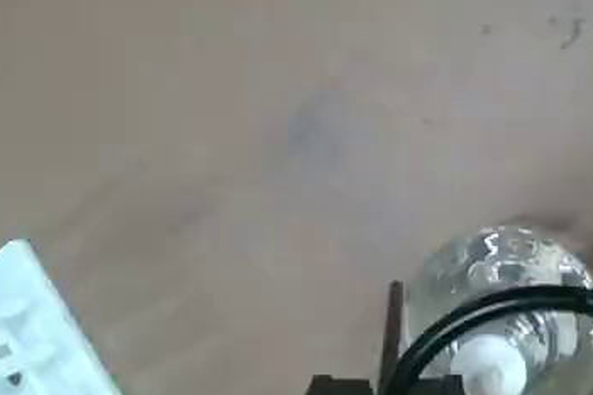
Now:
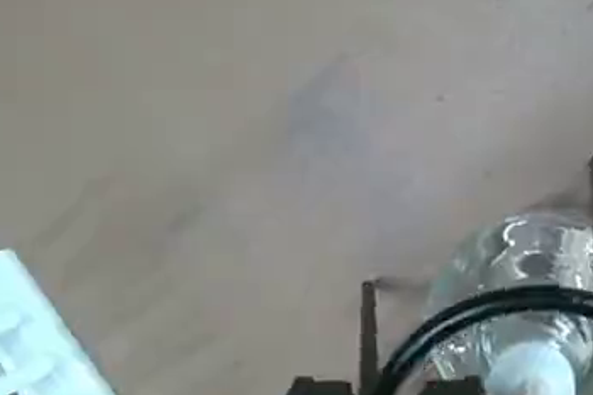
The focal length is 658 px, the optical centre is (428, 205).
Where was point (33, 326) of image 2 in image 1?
[40, 312]
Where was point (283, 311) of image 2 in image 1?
[274, 308]
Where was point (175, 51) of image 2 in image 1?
[188, 66]
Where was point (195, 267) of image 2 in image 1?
[195, 264]
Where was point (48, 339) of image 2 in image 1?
[53, 325]
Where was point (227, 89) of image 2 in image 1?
[234, 102]
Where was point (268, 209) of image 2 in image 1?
[265, 214]
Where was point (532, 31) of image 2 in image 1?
[512, 65]
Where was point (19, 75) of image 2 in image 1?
[43, 79]
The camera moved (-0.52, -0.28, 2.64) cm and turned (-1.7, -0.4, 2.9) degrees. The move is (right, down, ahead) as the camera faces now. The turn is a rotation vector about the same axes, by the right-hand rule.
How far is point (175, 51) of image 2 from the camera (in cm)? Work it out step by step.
Match in image 1: (188, 66)
Lens distortion: small
Corrected for the turn = (188, 66) rotated by (1.7, 0.4, -2.9) degrees = (184, 58)
Disparity in x = 184 - 175 = 9 px, too small to triangulate
Estimated depth ≈ 28.3 cm
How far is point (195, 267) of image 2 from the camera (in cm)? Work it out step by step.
Match in image 1: (195, 264)
Lens distortion: small
Corrected for the turn = (195, 264) rotated by (1.7, 0.4, -2.9) degrees = (203, 256)
Disparity in y = 256 - 267 = -11 px
Pixels from centre = 256 - 205 = 51 px
Depth = (focal length * move down - pixels from centre * move ahead) / disparity = (658 * (-0.28) - 51 * 2.64) / (-11) = (-184.24 - 134.64) / (-11) = -318.88 / (-11) = 29.0 cm
